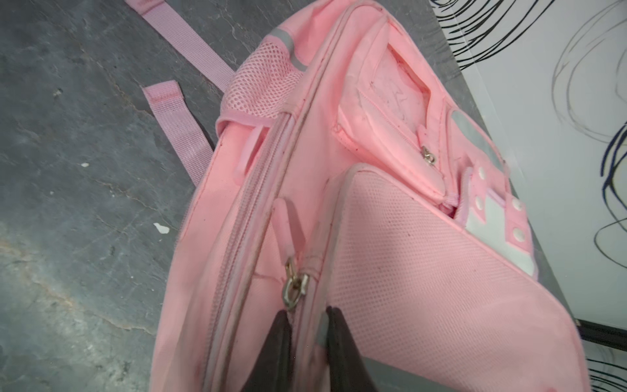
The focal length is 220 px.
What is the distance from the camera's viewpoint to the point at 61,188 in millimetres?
148

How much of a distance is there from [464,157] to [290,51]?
0.190m

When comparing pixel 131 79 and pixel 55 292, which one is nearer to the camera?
pixel 55 292

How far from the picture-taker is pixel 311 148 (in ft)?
0.423

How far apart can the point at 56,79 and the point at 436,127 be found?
305 mm

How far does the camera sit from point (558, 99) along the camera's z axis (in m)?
0.368

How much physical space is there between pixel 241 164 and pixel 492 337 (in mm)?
205

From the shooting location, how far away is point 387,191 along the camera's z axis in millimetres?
132

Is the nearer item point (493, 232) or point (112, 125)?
point (112, 125)

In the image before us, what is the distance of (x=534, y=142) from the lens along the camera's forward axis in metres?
0.415

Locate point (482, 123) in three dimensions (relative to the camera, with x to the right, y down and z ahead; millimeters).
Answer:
(333, -125, 413)

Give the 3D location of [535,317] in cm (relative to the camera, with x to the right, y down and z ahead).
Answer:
(18.3, 9.1, 17.4)

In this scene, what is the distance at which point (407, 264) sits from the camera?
0.127 m

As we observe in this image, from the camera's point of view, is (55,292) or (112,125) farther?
(112,125)

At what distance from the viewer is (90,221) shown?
152 millimetres

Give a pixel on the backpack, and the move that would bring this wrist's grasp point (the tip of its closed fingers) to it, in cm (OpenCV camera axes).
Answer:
(424,271), offset (7.2, -0.7, 3.8)

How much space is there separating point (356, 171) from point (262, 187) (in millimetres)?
54

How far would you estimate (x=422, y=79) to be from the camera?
21.9 centimetres
